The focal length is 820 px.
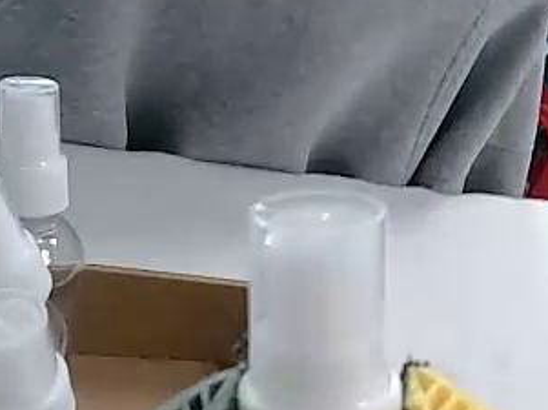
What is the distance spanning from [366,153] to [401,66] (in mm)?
68

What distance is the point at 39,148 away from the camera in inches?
10.57

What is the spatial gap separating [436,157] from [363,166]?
0.055m

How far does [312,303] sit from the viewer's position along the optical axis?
0.354 feet

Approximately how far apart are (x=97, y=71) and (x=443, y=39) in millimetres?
201

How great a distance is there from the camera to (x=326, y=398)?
110 millimetres

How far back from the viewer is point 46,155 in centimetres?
27.0

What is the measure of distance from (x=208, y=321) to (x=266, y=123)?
6.69 inches

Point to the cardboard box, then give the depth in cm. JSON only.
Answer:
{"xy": [150, 314], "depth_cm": 36.4}

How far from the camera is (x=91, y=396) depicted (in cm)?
35.5

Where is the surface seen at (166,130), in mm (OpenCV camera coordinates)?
(-65, -45, 508)

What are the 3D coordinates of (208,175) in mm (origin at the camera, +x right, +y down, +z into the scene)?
(-39, -18, 502)

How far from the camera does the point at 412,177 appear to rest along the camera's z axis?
569 millimetres

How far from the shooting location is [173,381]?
37.2 cm

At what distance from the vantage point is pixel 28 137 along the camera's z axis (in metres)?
0.266
